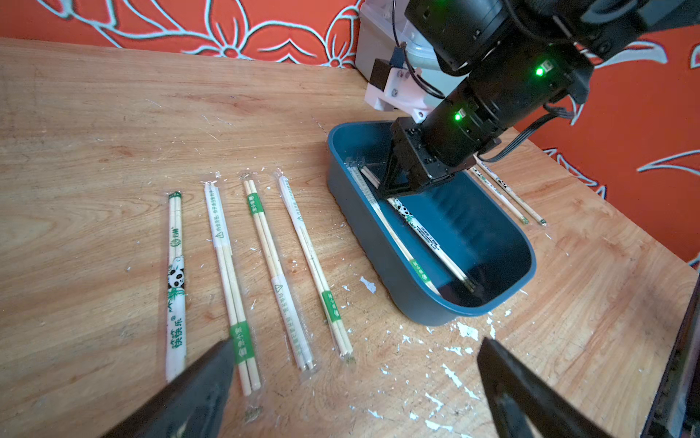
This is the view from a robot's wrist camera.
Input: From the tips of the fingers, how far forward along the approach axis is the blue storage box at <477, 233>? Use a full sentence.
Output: In the pointing direction, the distance still to close between the jaws and the blue storage box at <477, 233> is 7.8 inches.
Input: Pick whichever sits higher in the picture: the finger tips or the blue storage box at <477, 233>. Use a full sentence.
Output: In the picture, the blue storage box at <477, 233> appears higher than the finger tips.
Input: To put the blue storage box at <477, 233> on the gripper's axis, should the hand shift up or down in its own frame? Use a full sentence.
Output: In the end effector's frame, pointing straight at the blue storage box at <477, 233> requires the gripper to move down.
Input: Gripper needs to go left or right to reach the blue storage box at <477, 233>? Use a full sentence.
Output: For alignment with the blue storage box at <477, 233>, the direction of travel is right.
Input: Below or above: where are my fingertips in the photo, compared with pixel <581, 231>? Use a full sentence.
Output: In the photo, the fingertips are below pixel <581, 231>.
